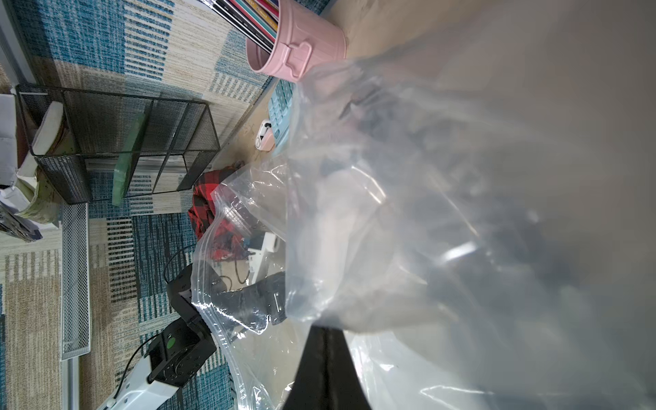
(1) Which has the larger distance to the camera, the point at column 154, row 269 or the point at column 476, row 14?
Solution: The point at column 154, row 269.
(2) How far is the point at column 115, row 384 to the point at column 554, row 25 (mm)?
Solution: Approximately 1117 mm.
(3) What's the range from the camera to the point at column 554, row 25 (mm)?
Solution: Approximately 184 mm.
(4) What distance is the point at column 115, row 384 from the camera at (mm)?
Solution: Approximately 668 mm.
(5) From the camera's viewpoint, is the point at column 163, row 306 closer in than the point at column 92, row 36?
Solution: Nope.
